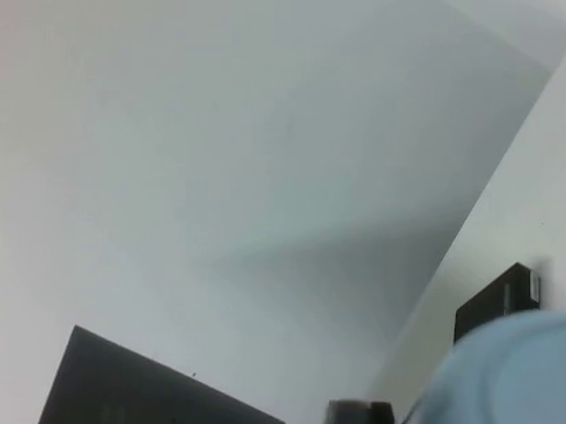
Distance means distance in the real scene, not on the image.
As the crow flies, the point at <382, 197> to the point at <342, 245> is 8 centimetres.
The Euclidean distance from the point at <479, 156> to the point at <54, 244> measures 55 centimetres.
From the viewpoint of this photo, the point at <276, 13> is 99 centimetres away.
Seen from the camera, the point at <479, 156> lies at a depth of 107 centimetres.
